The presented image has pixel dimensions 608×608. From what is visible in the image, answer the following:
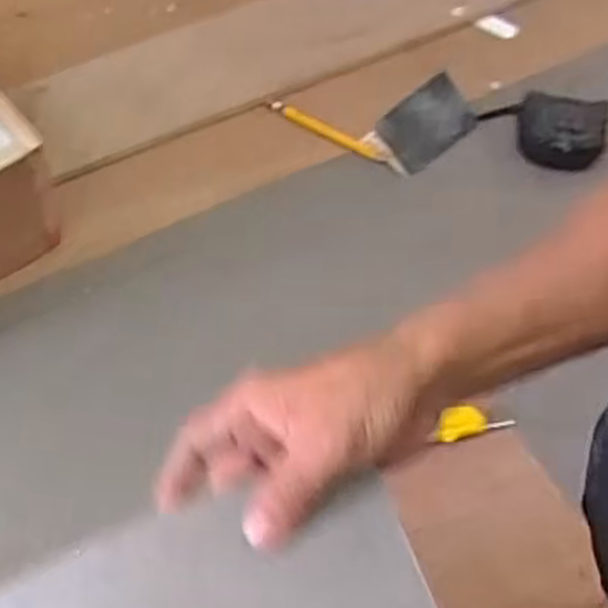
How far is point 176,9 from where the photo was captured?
38.80 inches

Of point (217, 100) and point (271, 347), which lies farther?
point (217, 100)

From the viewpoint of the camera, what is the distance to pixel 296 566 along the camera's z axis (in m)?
0.38

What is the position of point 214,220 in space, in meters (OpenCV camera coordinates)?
(-0.091, -0.083, 0.797)

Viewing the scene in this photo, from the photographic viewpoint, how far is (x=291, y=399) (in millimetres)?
399

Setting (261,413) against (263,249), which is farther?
(263,249)

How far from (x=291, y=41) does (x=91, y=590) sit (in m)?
0.70

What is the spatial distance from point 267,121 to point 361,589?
613mm

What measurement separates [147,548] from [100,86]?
2.060 ft

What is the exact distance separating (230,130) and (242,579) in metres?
0.58

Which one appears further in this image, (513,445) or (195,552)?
(513,445)

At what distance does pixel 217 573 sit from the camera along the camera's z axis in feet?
1.27

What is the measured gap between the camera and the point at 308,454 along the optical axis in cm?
37.8

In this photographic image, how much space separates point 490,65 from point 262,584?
2.474ft

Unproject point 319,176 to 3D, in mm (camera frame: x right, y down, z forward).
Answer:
(11, -132, 847)

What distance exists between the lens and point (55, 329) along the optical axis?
2.323 feet

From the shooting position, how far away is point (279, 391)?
1.315ft

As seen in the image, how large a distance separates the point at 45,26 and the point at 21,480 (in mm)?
596

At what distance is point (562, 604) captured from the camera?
2.197ft

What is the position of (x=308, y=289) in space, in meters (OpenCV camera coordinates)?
(0.000, -0.014, 0.811)

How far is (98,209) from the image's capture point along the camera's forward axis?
2.596 ft

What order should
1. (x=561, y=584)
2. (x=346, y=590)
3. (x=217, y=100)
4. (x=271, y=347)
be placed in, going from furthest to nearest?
1. (x=217, y=100)
2. (x=271, y=347)
3. (x=561, y=584)
4. (x=346, y=590)

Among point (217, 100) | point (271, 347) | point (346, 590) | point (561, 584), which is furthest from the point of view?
point (217, 100)
